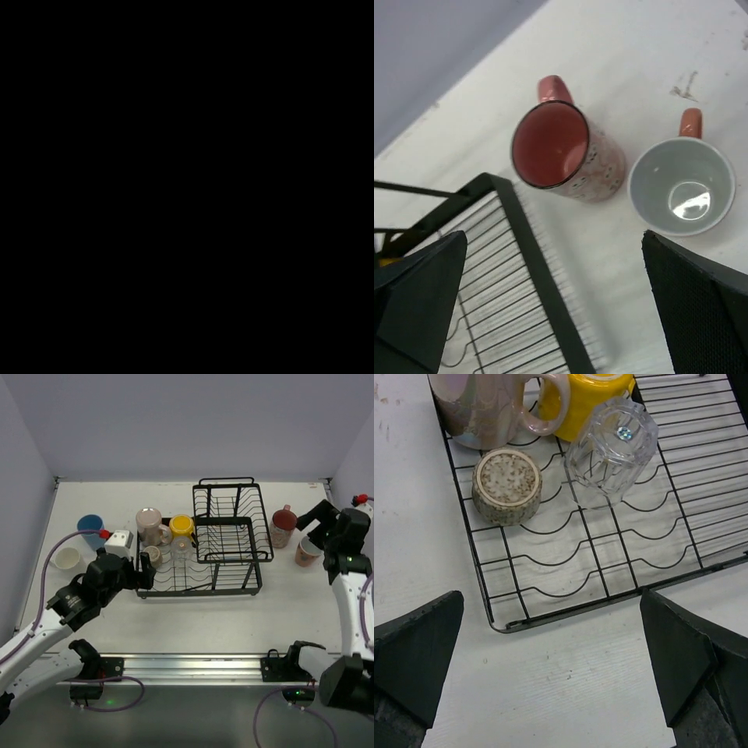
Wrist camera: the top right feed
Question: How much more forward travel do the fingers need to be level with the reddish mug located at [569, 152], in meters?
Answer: Close to 0.158 meters.

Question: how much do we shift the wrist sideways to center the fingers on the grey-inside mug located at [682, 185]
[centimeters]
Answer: It's 13.6 centimeters to the right.

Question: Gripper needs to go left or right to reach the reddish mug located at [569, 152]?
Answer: Right, that's it.

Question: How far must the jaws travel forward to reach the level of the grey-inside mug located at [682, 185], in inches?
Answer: 5.2 inches more.

